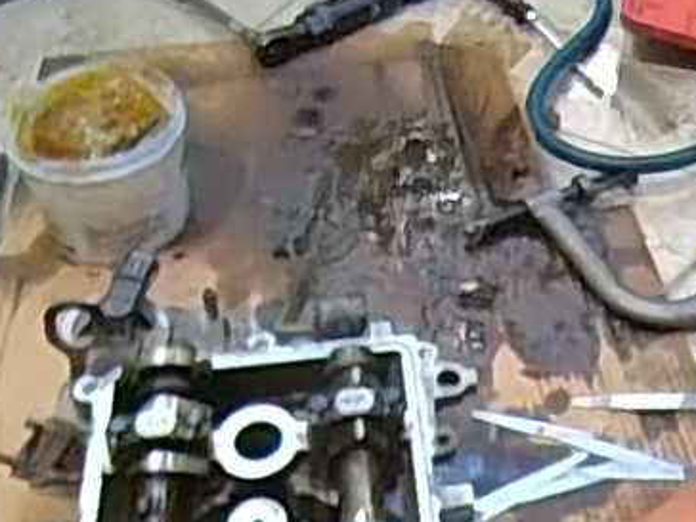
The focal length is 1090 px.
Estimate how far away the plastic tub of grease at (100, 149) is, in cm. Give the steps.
Edge pixels: (100, 60), (100, 265)
Physical size ≈ 15.4 cm
Apparent size = 265 − 60 = 205 px
Depth = focal length × physical size ÷ apparent size = 1090 × 15.4 ÷ 205 = 81.9 cm
